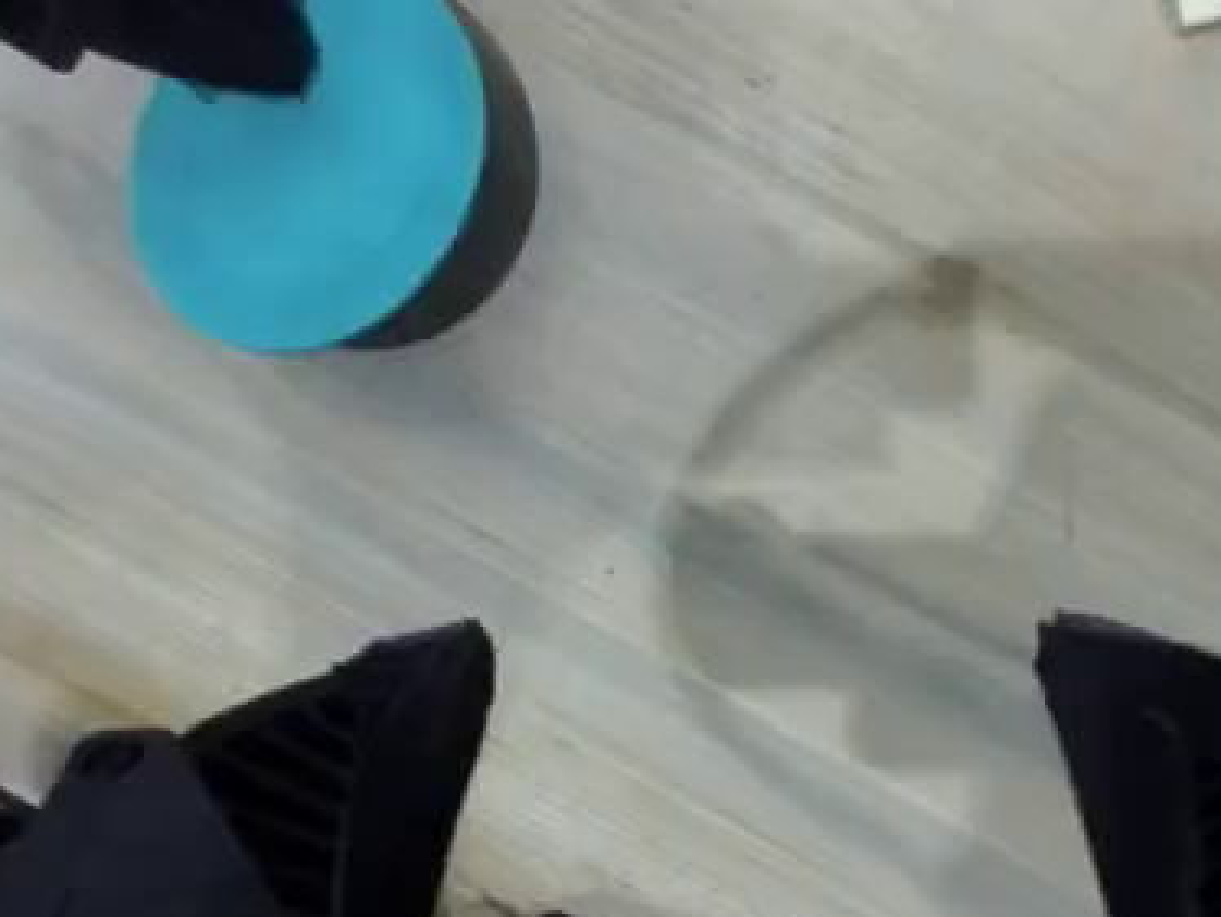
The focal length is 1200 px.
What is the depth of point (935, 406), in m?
0.351
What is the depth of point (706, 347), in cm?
35.6
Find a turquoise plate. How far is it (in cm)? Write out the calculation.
Location: (308, 184)
Edge pixels: (132, 176), (537, 176)
Span in pixels = 537 − 132 = 405 px
True span ≈ 11.5 cm
Distance from the camera = focal length × true span ÷ span in pixels = 1200 × 11.5 ÷ 405 = 34.1 cm
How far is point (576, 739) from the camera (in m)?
0.393
